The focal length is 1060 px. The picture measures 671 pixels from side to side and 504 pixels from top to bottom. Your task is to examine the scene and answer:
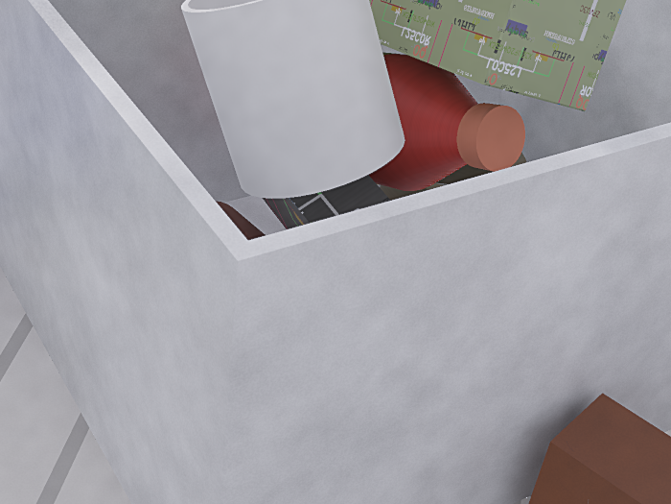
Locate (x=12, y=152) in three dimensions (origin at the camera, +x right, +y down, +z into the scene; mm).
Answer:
(-168, -52, 553)

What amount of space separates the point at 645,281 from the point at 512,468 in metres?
0.12

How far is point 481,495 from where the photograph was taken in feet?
1.74

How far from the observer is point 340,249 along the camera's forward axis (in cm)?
36.1

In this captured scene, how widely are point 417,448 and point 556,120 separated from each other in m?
0.38

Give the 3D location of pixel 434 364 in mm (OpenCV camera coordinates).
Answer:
(40, 46, 435)

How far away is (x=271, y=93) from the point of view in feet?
1.42

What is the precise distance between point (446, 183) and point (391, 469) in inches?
13.66

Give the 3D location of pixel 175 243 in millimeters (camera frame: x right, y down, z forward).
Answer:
(-57, -3, 381)

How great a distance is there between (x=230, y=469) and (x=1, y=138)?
0.26 meters

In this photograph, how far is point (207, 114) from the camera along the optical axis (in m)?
0.68

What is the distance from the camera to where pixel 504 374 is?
47.1 cm

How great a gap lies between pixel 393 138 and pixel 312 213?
0.198 ft

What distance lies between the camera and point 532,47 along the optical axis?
0.45 meters

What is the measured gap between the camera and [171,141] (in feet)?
2.21

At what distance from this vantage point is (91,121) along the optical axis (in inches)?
16.85

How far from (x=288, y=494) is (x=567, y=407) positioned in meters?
0.16

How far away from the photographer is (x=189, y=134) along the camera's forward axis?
0.68 meters
